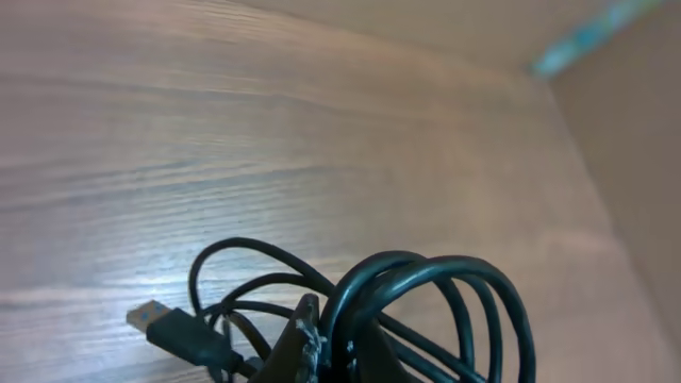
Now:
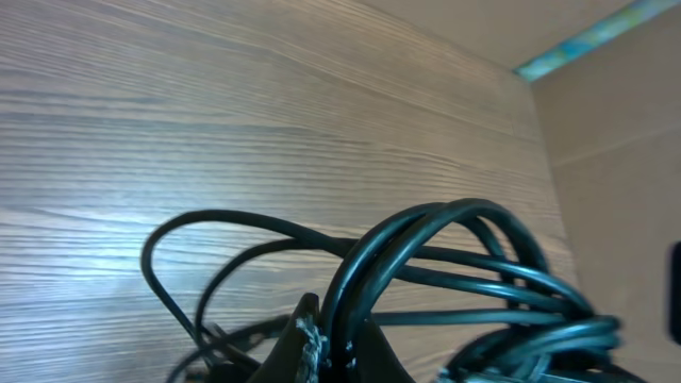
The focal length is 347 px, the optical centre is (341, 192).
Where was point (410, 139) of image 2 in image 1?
[430, 157]
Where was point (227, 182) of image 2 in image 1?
[260, 230]
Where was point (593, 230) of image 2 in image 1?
[638, 219]
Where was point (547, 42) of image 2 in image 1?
[554, 36]
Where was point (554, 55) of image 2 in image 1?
[568, 47]
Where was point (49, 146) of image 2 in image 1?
[99, 222]
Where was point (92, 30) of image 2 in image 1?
[123, 110]
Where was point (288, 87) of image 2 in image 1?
[305, 128]
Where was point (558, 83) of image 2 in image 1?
[573, 74]
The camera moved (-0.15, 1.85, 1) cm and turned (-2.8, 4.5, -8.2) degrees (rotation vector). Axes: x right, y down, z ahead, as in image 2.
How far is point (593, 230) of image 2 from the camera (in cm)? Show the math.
In image 1: (638, 219)
Lens distortion: small
Corrected for the turn = (638, 219) rotated by (2.8, -4.5, 8.2) degrees = (587, 238)
Disparity in y = 238 - 230 = 8 px, too small to triangulate
Depth by eye ≈ 67.7 cm
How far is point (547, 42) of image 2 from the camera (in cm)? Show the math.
In image 1: (554, 36)
Lens distortion: small
Corrected for the turn = (554, 36) rotated by (2.8, -4.5, 8.2) degrees = (542, 53)
Disparity in y = 53 - 42 = 11 px
Pixels from centre = 53 - 192 = -139 px
Depth = (focal length · move down - pixels from centre · move ahead) / disparity = (347 · 1.85 - (-139) · 1) / 11 = (641.95 - (-139)) / 11 = 780.95 / 11 = 71.0 cm
